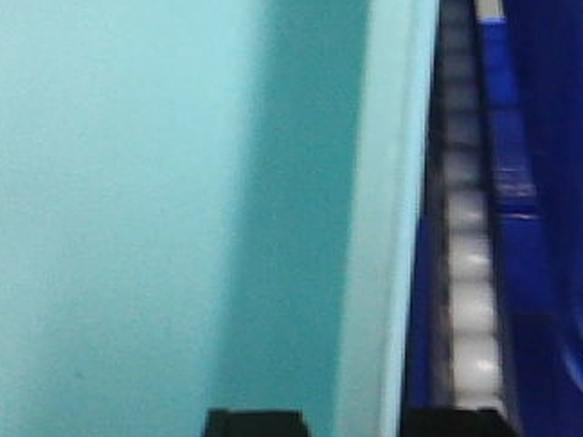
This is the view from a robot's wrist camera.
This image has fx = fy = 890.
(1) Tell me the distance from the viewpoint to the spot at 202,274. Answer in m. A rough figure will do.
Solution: I'd estimate 0.23 m.
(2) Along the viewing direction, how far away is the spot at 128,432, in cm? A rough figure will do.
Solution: Approximately 23 cm.
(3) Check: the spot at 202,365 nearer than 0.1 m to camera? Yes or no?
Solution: No.
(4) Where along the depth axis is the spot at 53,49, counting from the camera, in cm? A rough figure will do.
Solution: I'd estimate 22 cm.
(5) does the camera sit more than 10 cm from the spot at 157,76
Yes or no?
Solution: Yes.
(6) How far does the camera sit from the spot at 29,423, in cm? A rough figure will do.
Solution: I'd say 23 cm.
